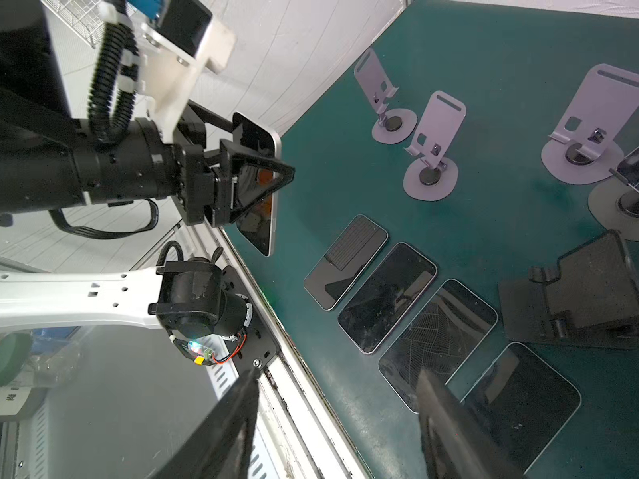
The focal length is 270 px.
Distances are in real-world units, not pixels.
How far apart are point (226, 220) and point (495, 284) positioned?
1.050 feet

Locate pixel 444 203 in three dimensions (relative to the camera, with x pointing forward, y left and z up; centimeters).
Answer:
(39.8, -19.2, 5.2)

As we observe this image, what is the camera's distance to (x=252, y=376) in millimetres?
93

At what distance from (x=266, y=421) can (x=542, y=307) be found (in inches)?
14.57

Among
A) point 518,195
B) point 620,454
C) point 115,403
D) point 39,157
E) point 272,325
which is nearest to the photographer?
point 39,157

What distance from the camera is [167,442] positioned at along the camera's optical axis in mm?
431

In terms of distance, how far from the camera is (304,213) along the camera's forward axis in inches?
20.10

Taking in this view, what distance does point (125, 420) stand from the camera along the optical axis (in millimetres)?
484

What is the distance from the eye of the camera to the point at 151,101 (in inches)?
8.05

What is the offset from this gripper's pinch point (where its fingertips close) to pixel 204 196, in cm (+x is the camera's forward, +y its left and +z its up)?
(12.0, 9.5, 8.0)

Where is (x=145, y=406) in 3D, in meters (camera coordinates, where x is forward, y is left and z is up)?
(0.478, 0.289, -0.261)

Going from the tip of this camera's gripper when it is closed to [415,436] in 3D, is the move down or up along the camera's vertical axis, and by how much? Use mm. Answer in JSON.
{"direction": "down", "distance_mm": 159}

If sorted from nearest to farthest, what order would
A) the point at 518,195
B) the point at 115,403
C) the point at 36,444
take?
the point at 518,195
the point at 115,403
the point at 36,444

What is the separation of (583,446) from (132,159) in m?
0.45

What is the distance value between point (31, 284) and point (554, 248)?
611 mm

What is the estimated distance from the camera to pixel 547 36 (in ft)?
1.45

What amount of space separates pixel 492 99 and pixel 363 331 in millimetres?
423

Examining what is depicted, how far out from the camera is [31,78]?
0.14 meters

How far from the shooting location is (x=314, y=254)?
0.46 meters

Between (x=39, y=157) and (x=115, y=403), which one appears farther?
(x=115, y=403)

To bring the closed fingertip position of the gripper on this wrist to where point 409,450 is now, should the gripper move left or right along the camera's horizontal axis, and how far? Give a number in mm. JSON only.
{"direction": "right", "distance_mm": 95}

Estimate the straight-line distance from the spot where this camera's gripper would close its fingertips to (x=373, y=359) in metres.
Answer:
0.28

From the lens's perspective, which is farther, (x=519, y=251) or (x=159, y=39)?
(x=519, y=251)

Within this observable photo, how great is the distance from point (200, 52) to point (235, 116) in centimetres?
8.8

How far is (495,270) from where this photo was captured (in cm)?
33.1

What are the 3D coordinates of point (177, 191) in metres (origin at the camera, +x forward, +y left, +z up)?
(0.223, 0.113, 0.036)

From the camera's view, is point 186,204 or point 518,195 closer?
point 186,204
